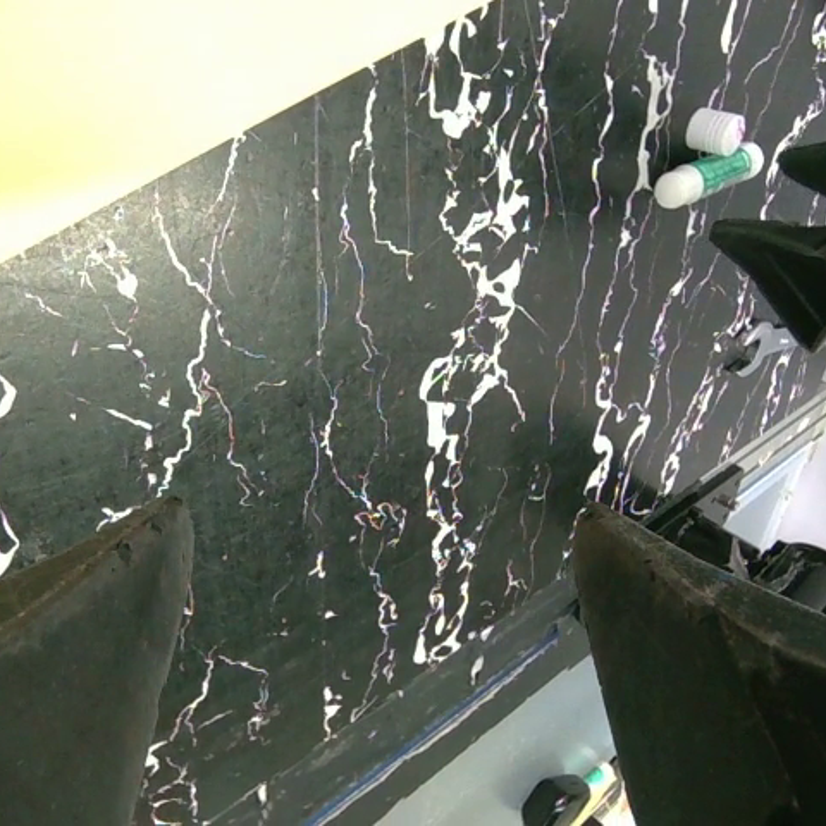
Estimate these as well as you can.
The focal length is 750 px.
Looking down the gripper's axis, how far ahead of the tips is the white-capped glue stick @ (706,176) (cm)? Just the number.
24.9
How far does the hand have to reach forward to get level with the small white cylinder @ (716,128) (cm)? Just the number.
26.2
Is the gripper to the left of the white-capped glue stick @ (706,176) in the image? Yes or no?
Yes
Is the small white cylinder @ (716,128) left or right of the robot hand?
right
